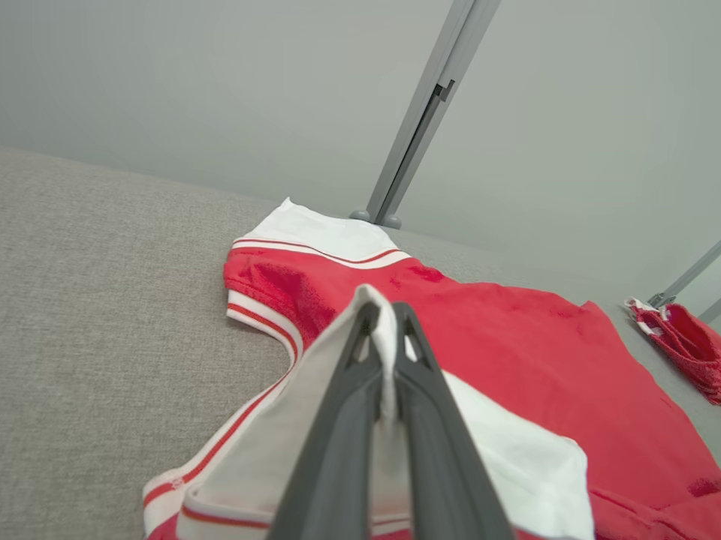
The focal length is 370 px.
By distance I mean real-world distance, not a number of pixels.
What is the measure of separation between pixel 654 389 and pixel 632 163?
0.59m

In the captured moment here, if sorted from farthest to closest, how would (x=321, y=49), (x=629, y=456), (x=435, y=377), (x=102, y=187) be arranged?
(x=321, y=49) > (x=102, y=187) > (x=629, y=456) > (x=435, y=377)

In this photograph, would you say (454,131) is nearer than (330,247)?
No

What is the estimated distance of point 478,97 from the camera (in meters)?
0.58

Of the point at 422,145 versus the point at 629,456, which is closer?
the point at 629,456

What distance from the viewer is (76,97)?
467mm

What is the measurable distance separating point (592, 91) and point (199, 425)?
29.39 inches

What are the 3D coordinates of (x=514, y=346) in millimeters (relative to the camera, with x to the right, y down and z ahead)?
(121, 61, 284)

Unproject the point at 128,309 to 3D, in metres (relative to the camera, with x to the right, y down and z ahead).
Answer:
(-0.129, 0.022, 0.216)

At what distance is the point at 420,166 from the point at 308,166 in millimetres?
198

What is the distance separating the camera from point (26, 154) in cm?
31.1

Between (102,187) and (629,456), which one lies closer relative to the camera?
(629,456)

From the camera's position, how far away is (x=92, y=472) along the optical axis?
0.15 metres

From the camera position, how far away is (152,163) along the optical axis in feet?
1.78

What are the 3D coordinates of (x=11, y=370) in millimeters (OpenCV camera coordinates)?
(-155, 45, 172)

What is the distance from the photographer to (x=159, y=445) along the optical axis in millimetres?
169

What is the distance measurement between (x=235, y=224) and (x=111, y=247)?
3.58 inches

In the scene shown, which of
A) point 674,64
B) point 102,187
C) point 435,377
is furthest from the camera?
point 674,64

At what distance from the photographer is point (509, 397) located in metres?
0.25

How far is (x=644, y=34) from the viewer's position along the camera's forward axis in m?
0.54

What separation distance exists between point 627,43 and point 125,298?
0.77 meters

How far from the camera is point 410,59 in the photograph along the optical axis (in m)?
0.52

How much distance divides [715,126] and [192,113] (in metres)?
0.99
